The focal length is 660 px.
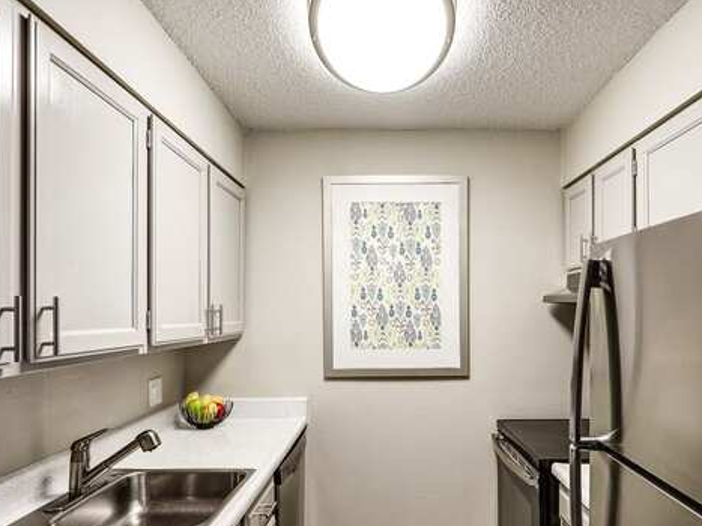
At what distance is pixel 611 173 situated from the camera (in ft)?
8.59

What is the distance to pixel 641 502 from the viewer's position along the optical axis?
1130 millimetres

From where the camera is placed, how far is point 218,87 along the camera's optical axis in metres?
2.85

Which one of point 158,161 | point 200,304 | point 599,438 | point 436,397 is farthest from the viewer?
point 436,397

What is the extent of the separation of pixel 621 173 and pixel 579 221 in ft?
2.12

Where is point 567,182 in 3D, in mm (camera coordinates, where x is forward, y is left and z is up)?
(3313, -1116, 415)

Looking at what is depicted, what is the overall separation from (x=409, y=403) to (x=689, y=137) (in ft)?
6.65

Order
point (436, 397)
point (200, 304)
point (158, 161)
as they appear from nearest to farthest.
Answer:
point (158, 161) < point (200, 304) < point (436, 397)

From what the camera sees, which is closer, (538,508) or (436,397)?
(538,508)

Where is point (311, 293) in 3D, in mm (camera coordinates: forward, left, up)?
(3498, 203, -163)

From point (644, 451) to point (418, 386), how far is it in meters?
2.35

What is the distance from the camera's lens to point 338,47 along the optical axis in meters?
1.89

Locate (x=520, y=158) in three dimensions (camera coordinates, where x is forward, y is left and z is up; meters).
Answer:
(3.48, -0.91, 0.56)

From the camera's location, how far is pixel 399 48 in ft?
6.12

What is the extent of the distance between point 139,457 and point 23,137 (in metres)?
1.54

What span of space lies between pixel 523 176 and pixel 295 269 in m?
1.32

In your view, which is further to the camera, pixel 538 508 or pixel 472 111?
pixel 472 111

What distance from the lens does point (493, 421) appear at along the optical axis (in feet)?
11.2

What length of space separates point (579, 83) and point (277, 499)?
2085 mm

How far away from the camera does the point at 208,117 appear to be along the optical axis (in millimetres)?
2804

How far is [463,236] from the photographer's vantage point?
11.3ft

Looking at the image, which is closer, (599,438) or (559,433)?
(599,438)

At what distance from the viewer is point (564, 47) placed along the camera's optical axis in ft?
7.62
